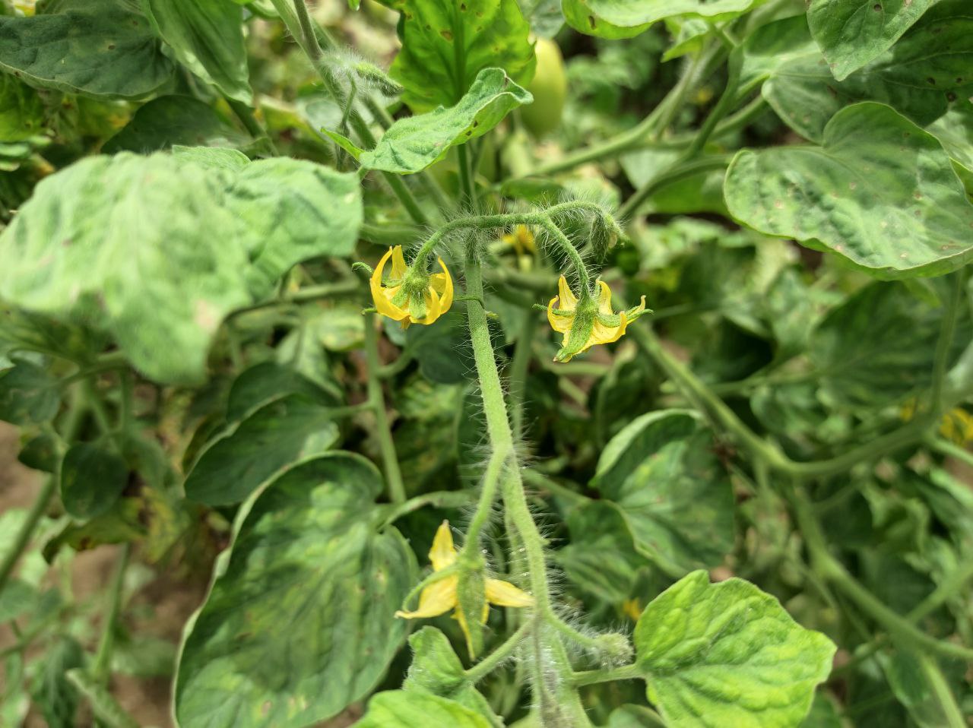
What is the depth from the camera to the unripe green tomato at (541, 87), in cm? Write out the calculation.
Opposite edges: (555, 42), (534, 135)
Actual size across the line of sight ≈ 4.6 cm
Apparent size = sqrt((555 - 534)^2 + (135 - 42)^2) = 95 px
Focal length ≈ 680 px
Depth = focal length * actual size / apparent size = 680 * 4.6 / 95 = 32.9 cm
